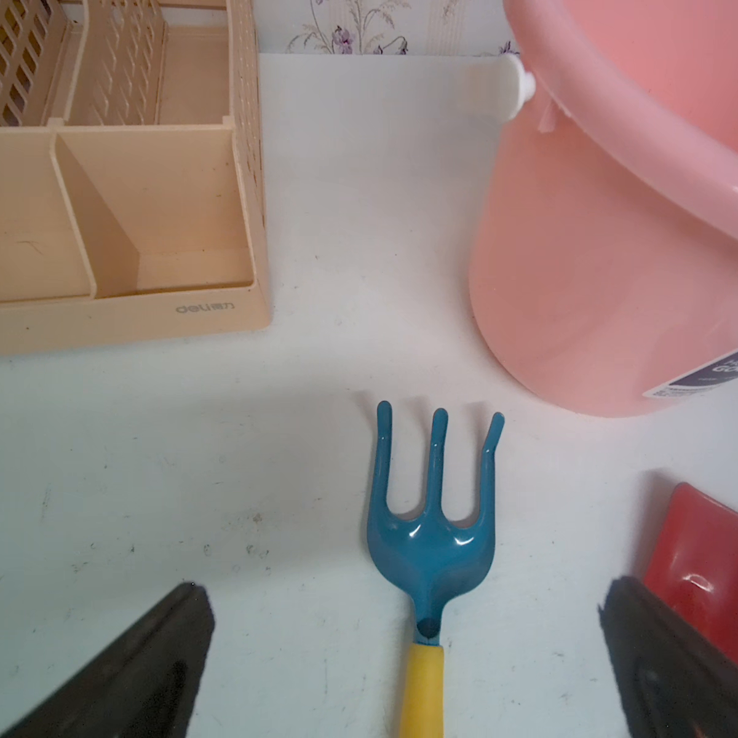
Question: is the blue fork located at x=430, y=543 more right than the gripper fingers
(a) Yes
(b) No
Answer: (a)

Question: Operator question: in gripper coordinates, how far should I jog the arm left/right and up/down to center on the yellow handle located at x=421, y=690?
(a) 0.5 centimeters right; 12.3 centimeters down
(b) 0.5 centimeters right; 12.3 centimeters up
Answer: (a)

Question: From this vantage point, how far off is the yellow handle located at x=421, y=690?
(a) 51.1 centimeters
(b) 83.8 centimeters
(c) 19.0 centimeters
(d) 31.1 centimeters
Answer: (c)

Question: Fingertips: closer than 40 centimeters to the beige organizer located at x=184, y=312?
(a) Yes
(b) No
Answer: (a)

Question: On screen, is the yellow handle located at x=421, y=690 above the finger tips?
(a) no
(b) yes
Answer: (a)

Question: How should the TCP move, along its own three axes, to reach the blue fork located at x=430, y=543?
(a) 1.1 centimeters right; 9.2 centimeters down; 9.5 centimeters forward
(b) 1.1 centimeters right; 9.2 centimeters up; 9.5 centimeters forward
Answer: (a)

